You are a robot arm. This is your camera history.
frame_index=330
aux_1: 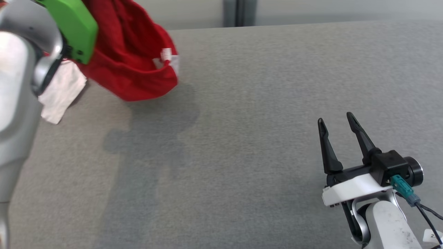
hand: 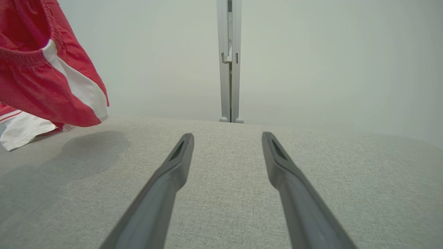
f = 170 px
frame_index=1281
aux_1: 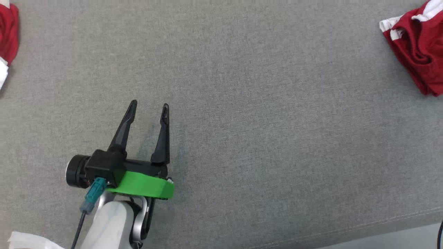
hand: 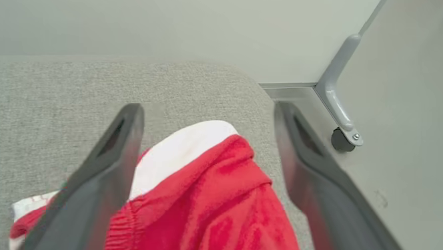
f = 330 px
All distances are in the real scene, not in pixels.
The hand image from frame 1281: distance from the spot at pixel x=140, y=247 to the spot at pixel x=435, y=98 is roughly 1328 mm
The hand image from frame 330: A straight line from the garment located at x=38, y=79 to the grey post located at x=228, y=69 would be 546 mm long.
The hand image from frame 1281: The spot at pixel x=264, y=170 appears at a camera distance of 294 mm.
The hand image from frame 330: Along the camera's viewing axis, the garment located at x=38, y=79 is 211 mm out.
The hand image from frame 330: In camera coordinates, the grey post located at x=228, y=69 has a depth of 661 mm.
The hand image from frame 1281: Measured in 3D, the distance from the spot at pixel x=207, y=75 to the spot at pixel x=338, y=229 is 301 mm.
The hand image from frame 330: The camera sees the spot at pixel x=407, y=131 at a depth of 607 mm.
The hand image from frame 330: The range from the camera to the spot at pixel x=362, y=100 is 597 mm.
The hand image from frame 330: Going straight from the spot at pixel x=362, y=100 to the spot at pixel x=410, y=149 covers 329 mm.
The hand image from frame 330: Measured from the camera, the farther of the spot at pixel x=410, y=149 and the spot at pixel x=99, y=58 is the spot at pixel x=99, y=58.
